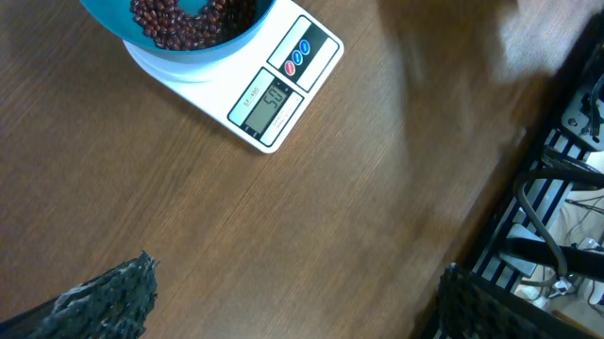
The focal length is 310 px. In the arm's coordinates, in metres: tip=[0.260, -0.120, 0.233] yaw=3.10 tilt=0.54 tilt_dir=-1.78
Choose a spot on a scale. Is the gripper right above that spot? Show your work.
Scale: at (255, 86)
Spot straight below the gripper: (278, 216)
Offset right in the picture ≈ -0.027 m
Offset up in the picture ≈ 0.137 m
Picture right, in the arm's axes = (cos(yaw), sin(yaw)) = (cos(3.10), sin(3.10)) = (-0.999, 0.042)
Picture up, in the arm's axes = (-sin(yaw), cos(yaw)) = (-0.042, -0.999)
Move = offset right × picture right + offset up × picture up = -0.027 × (-0.999, 0.042) + 0.137 × (-0.042, -0.999) = (0.021, -0.138) m
Goal = tip + move = (0.260, -0.120) + (0.021, -0.138) = (0.281, -0.258) m
Distance to move = √(0.021² + (-0.138)²) = 0.140 m
Lined up (within 0.02 m)? 0.140 ≥ 0.02, so no
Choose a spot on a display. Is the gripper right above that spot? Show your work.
Display: at (269, 104)
Spot straight below the gripper: (278, 216)
Offset right in the picture ≈ -0.012 m
Offset up in the picture ≈ 0.119 m
Picture right, in the arm's axes = (cos(yaw), sin(yaw)) = (cos(3.10), sin(3.10)) = (-0.999, 0.042)
Picture up, in the arm's axes = (-sin(yaw), cos(yaw)) = (-0.042, -0.999)
Move = offset right × picture right + offset up × picture up = -0.012 × (-0.999, 0.042) + 0.119 × (-0.042, -0.999) = (0.007, -0.119) m
Goal = tip + move = (0.260, -0.120) + (0.007, -0.119) = (0.267, -0.239) m
Distance to move = √(0.007² + (-0.119)²) = 0.119 m
Lined up (within 0.02 m)? 0.119 ≥ 0.02, so no
